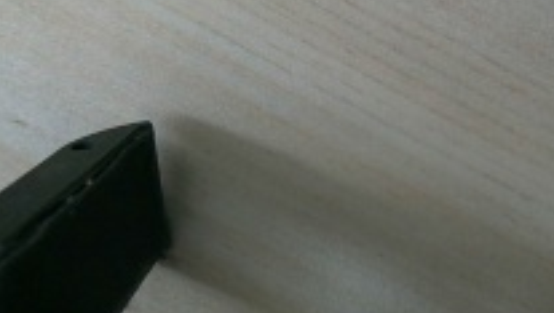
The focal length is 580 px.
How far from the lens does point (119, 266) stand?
0.266 feet

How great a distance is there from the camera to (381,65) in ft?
0.306

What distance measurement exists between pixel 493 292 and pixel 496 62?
0.039m

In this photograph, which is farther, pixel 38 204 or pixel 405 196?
pixel 405 196

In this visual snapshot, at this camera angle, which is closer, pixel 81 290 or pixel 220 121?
pixel 81 290

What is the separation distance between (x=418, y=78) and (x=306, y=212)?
0.096 ft

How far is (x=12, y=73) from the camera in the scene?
4.19 inches

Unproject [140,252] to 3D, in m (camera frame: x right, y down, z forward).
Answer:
(-0.018, 0.013, 0.086)

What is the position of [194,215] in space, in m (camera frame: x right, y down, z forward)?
(-0.013, 0.010, 0.103)

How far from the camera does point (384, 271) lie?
0.322 feet

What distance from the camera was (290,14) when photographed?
95mm

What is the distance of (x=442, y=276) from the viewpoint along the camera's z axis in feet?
0.316

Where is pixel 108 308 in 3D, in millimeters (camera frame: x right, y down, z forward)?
(-20, 19, 79)

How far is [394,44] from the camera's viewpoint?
93mm

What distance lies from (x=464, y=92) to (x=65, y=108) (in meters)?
0.067

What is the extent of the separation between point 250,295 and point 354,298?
18 mm

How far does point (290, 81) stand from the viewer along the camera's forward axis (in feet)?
0.318

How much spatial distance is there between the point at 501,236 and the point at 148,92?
64mm

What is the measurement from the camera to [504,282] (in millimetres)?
94

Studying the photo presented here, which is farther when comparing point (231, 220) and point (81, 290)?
point (231, 220)
